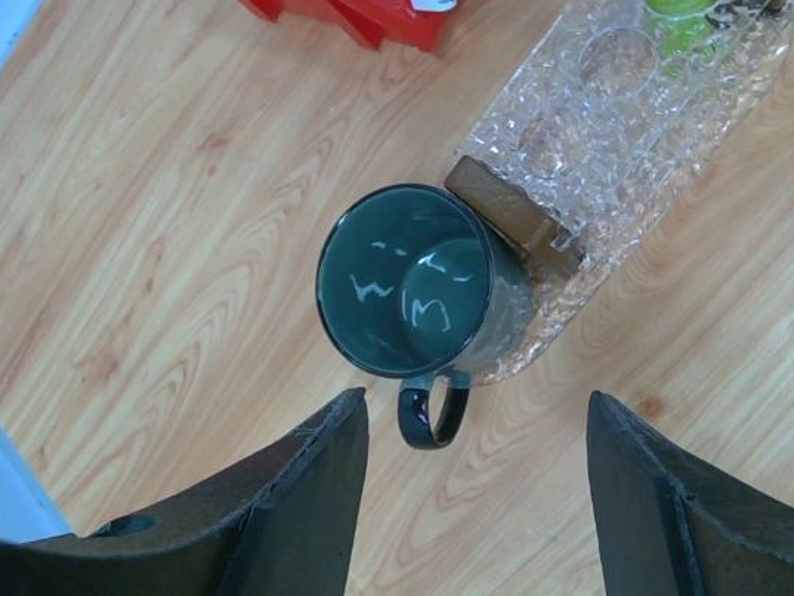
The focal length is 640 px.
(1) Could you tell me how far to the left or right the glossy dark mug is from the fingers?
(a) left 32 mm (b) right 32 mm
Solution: (a)
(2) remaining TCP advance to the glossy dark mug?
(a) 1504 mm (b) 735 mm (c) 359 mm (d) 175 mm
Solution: (d)
